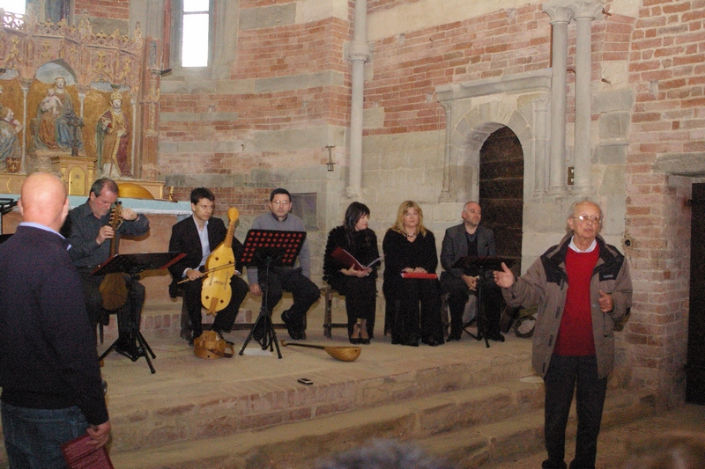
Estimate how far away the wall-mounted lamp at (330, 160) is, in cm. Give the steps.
Endpoints: (330, 145), (330, 171)
Real size ~ 39.3 cm
Apparent size = 171 - 145 = 26 px
Focal length ~ 700 px
Distance = focal length * real size / apparent size = 700 * 39.3 / 26 = 1058.1 cm
